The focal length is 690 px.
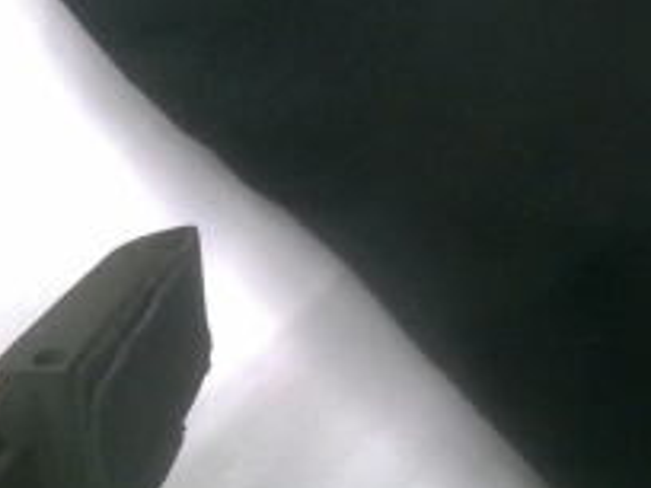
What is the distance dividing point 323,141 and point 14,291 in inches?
2.57

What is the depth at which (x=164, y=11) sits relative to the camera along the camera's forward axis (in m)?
0.14

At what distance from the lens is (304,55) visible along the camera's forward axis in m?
0.14

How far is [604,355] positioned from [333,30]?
8.1 centimetres

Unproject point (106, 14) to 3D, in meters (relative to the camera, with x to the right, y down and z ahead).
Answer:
(-0.043, -0.046, 0.140)

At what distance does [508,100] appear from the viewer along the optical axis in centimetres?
14.4

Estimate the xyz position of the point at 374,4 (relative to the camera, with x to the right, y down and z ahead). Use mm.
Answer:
(11, -51, 145)

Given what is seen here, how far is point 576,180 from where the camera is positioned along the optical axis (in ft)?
0.46

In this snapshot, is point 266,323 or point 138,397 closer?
point 138,397

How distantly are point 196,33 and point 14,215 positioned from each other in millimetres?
52

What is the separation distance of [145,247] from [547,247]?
7.6cm

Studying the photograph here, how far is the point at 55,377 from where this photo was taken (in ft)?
0.21

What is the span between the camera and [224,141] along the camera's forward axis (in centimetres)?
13.4

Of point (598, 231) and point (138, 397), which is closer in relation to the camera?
point (138, 397)

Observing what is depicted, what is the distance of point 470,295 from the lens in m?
0.12

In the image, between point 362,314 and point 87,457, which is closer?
point 87,457

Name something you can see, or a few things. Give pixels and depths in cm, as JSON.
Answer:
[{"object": "cloth", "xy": [537, 84], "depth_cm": 14.8}]

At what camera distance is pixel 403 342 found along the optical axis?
0.414ft
